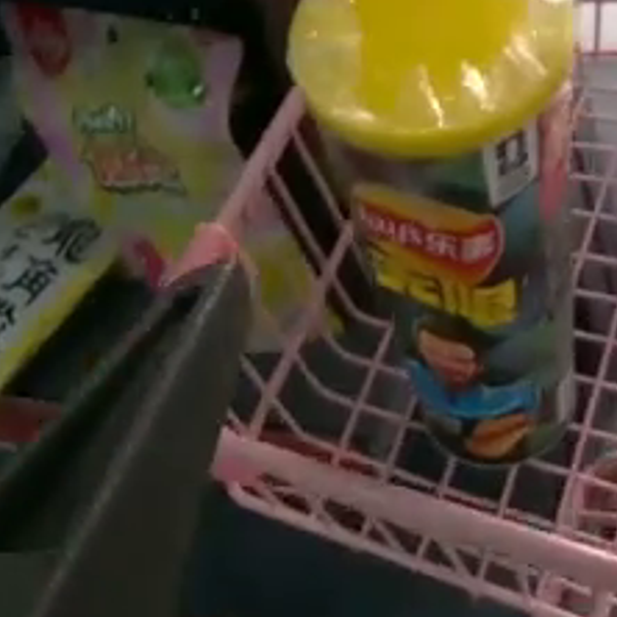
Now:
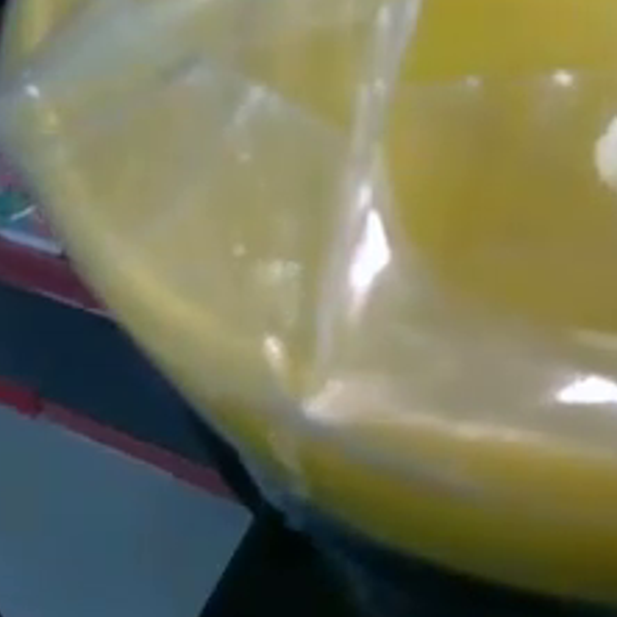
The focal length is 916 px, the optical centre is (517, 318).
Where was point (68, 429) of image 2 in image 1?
out of view
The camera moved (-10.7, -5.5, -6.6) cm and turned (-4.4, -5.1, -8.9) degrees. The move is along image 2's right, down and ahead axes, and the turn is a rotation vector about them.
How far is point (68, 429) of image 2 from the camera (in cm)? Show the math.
Match in image 1: out of view, so can't triangulate
Estimated depth ≈ 124.0 cm
